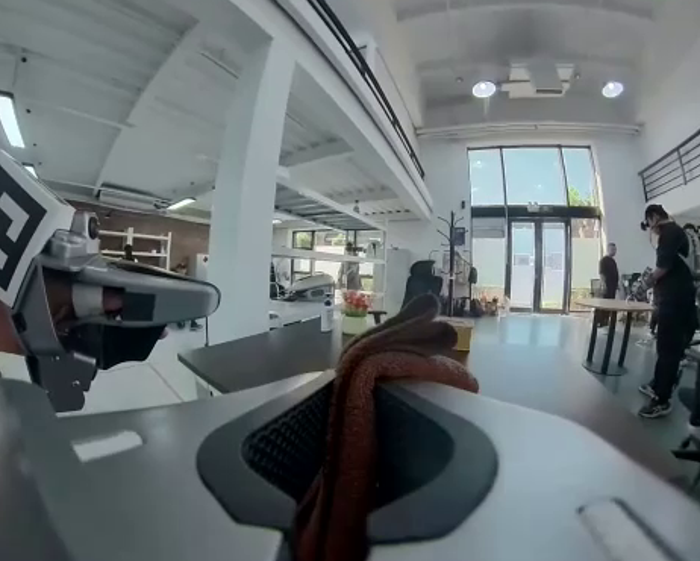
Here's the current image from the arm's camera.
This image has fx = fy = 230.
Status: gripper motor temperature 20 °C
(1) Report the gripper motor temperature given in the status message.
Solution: The gripper motor temperature is 20 °C.
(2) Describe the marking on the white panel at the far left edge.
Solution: Bold black-and-white square pattern
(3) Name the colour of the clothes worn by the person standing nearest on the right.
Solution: Black
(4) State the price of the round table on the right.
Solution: I can't tell the table's price from a photo.
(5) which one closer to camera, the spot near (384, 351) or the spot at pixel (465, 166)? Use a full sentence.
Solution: Of the spot near (384, 351) and the spot at pixel (465, 166), the lower depth value goes to the spot near (384, 351).
